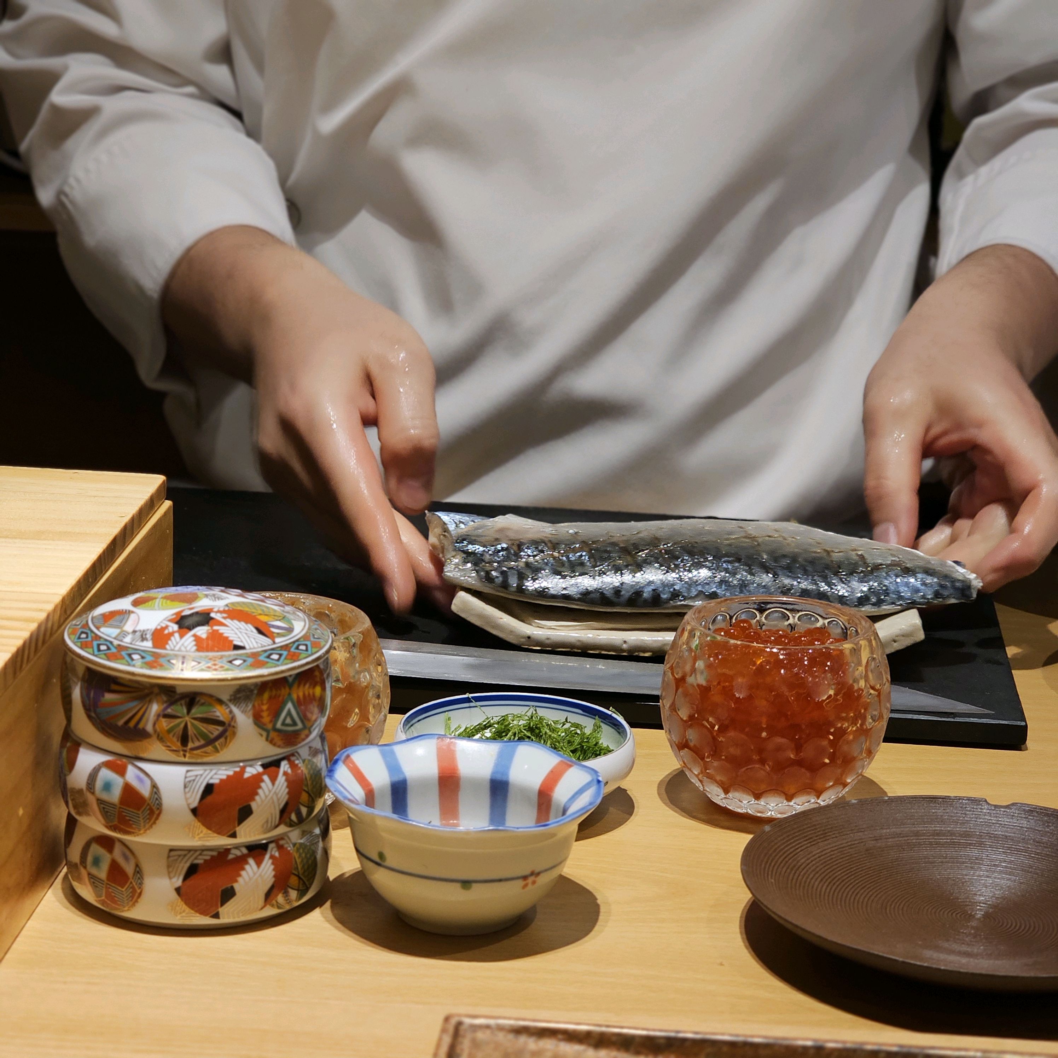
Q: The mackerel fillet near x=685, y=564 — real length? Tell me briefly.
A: I'd guess 28.7 centimeters.
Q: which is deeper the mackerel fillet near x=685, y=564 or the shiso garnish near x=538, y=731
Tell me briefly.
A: The mackerel fillet is further.
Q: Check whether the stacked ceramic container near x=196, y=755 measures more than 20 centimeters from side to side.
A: no
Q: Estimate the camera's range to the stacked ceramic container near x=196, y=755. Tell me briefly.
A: The camera is 66.0 centimeters from the stacked ceramic container near x=196, y=755.
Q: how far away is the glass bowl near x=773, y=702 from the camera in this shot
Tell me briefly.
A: I'd say 76.5 centimeters.
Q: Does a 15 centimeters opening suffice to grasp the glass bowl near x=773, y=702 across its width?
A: yes
